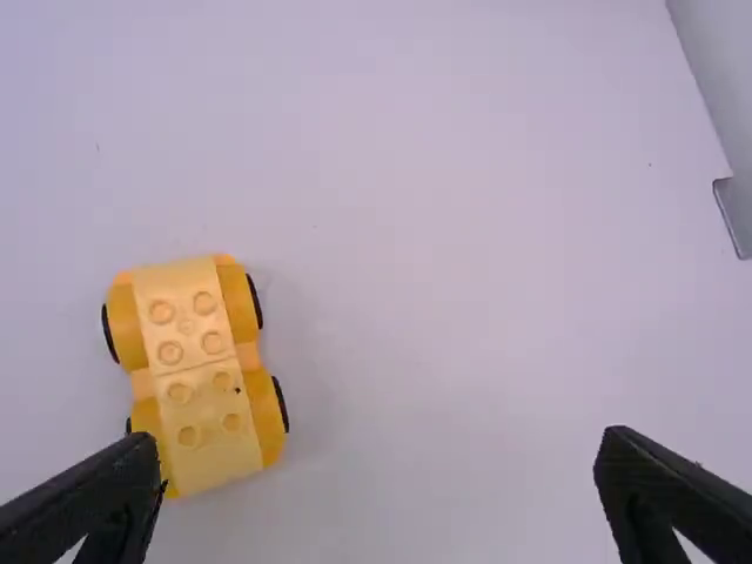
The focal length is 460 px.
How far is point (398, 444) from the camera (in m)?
0.234
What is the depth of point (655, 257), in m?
0.318
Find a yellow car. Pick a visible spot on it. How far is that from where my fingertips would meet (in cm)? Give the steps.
Where the fingertips would meet: pixel (380, 456), depth ≈ 9.5 cm
Yellow car: pixel (181, 322), depth ≈ 17.7 cm
Forward = object depth - fingertip depth = 17.7 - 9.5 = 8.2 cm
Right of the fingertips ≈ -7.6 cm
Down from the fingertips ≈ -2.1 cm
Total distance = sqrt(forward^2 + right^2 + down^2) = sqrt(8.2^2 + (-7.6)^2 + (-2.1)^2) = 11.4 cm
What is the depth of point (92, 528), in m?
0.074
